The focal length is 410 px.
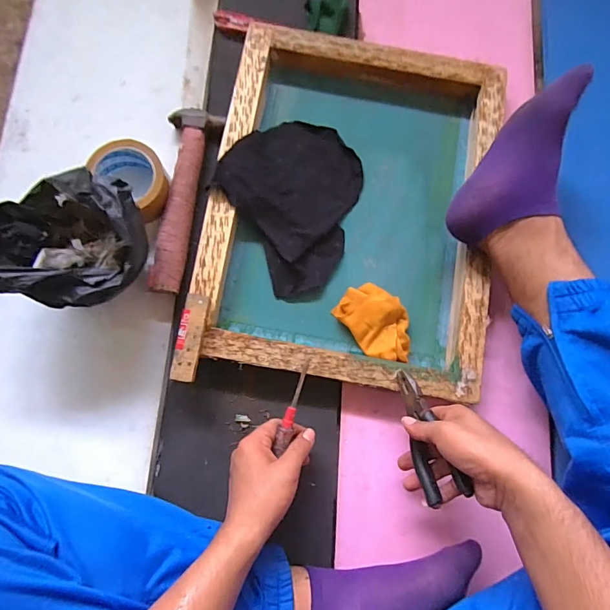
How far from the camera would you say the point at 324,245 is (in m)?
0.56

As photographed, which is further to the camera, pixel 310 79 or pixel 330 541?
pixel 310 79

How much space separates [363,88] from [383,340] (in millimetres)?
366

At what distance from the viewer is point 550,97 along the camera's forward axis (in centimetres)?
47.0

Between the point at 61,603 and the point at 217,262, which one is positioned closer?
the point at 61,603

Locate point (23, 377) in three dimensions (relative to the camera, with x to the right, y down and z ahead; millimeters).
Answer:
(-354, 91, 521)

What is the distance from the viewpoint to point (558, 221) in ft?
1.58

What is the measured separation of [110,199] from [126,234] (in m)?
0.04

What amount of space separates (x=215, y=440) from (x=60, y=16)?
631 millimetres

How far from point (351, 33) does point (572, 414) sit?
0.59 metres

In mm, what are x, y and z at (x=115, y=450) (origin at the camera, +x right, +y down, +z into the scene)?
(-233, 179, 509)

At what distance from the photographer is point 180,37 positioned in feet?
2.04

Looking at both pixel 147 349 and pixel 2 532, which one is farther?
pixel 147 349

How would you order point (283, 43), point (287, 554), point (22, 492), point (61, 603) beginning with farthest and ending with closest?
1. point (283, 43)
2. point (287, 554)
3. point (22, 492)
4. point (61, 603)

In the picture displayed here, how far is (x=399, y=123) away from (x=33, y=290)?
51.8 centimetres

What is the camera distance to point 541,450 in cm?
52.5

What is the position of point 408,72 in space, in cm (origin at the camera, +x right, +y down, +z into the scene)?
(14.6, -32.8, 58.5)

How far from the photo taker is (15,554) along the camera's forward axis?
356 mm

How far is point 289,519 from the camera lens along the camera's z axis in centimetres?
50.7

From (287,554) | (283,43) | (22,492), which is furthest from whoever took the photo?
(283,43)

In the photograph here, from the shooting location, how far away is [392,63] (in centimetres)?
57.8

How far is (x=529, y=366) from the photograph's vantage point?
49.6cm

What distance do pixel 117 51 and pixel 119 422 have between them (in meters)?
0.52
